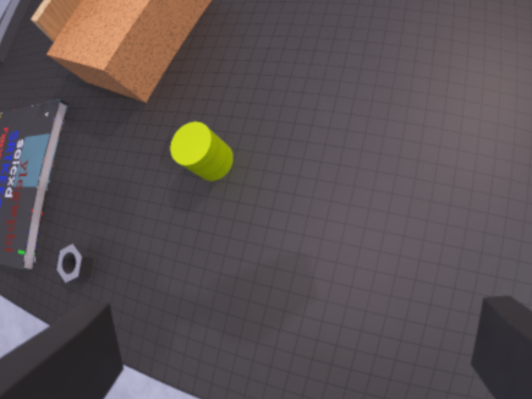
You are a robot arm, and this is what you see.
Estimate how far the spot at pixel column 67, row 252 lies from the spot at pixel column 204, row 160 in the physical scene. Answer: 14 cm.
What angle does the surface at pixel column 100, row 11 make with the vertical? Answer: 90°.
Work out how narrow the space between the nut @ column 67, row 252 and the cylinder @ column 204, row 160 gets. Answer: 11 cm.
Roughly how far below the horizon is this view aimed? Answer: 66°.
